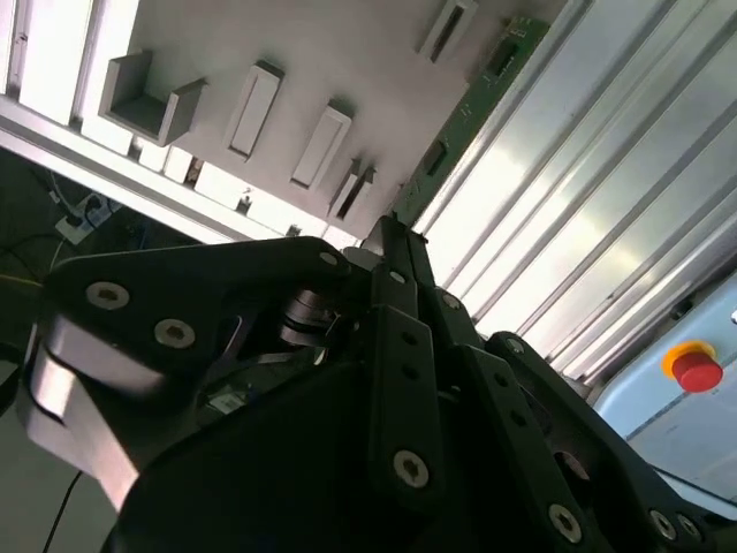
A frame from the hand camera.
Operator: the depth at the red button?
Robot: I'd say 31.9 centimeters.
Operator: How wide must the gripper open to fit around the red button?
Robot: Approximately 2.9 centimeters.
